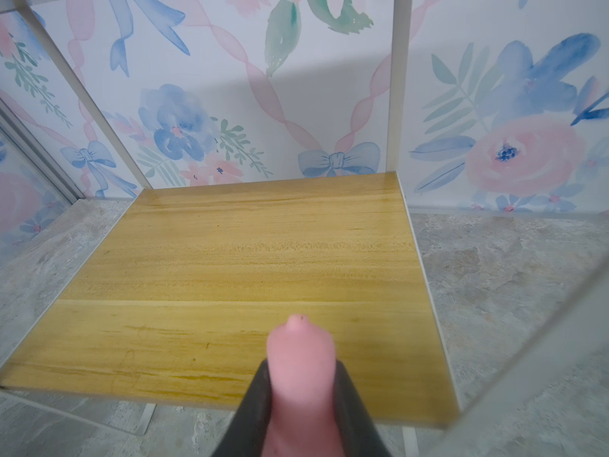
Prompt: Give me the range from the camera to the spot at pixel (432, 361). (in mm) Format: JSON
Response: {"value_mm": 140}

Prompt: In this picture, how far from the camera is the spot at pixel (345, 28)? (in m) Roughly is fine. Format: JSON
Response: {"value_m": 0.33}

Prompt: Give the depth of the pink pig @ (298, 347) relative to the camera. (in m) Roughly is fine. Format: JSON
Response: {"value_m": 0.08}

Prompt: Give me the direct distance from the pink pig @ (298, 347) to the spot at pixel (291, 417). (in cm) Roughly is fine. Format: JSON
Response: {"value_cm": 2}

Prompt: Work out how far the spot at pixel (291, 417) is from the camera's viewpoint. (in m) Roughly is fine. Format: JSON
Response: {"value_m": 0.08}

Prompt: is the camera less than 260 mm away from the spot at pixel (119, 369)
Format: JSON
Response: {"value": true}

